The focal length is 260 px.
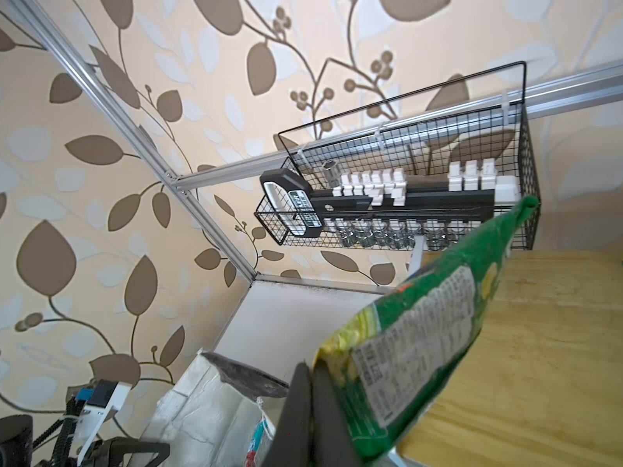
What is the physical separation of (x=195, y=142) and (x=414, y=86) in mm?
522

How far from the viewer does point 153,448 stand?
1.335 feet

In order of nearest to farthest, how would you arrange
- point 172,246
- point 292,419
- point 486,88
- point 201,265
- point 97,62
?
point 292,419
point 486,88
point 97,62
point 172,246
point 201,265

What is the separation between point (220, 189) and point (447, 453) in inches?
28.16

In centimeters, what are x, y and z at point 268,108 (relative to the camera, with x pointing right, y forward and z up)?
(-8.1, 49.8, 22.6)

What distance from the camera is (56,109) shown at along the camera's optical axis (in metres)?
0.604

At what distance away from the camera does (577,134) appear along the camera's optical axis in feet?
1.101

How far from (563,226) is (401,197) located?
331 millimetres

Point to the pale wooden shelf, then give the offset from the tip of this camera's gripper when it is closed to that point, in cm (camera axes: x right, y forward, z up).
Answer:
(560, 344), offset (19.9, 11.4, -3.4)

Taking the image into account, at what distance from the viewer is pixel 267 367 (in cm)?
71.7

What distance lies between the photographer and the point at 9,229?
1.781 ft

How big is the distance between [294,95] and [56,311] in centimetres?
69.1

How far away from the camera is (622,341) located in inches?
7.67

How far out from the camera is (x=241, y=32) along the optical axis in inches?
16.59

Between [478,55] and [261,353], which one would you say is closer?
[478,55]

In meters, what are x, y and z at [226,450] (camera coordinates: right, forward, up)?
(-0.160, 0.504, -0.384)

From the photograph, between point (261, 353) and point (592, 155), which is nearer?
point (592, 155)

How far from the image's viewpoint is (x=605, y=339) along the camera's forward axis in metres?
0.200
